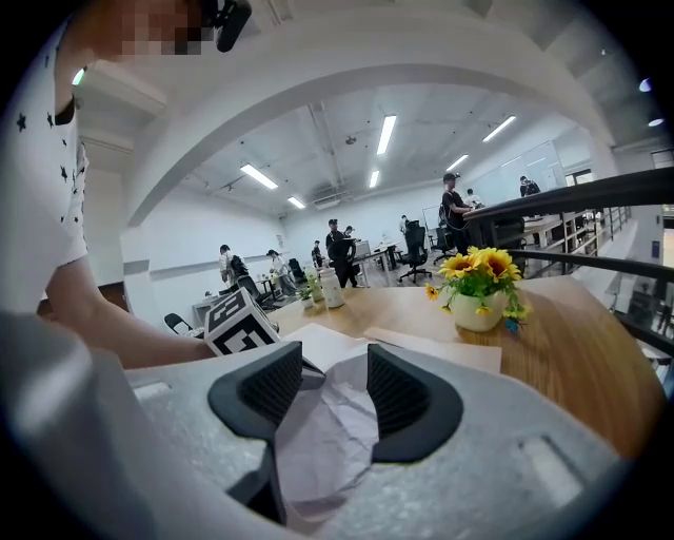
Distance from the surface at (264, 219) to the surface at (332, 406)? 5.64 m
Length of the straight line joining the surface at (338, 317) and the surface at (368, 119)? 3.91 m
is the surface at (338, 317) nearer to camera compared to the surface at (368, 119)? Yes
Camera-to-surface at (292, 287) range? 4.34 m
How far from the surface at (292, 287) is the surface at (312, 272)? 3.73 m
